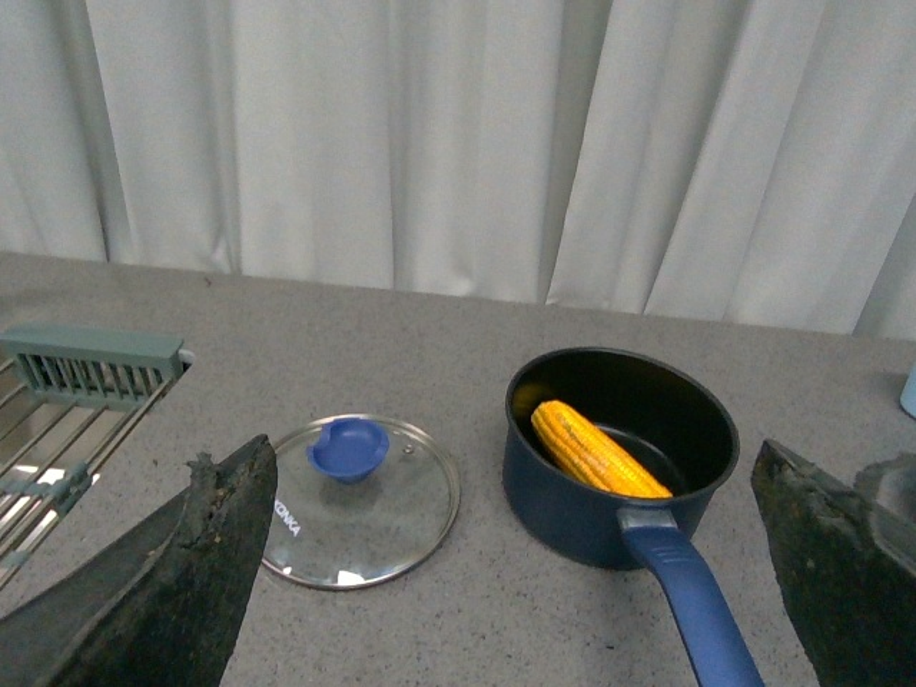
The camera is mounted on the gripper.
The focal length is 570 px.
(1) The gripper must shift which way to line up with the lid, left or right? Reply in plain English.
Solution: Easy: left.
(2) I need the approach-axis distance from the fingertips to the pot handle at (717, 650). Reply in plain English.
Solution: 7.5 centimetres from the fingertips.
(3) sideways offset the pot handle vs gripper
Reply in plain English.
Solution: Probably 10.7 centimetres right.
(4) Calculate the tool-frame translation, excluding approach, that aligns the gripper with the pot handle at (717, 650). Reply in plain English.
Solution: It's 10.7 centimetres right and 17.8 centimetres down.
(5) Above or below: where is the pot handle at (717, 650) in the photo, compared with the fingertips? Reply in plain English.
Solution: In the photo, the pot handle at (717, 650) is below the fingertips.
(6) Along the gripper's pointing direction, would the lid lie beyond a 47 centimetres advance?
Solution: no
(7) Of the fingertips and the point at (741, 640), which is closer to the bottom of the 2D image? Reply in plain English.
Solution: The point at (741, 640) is closer to the bottom edge than the fingertips.
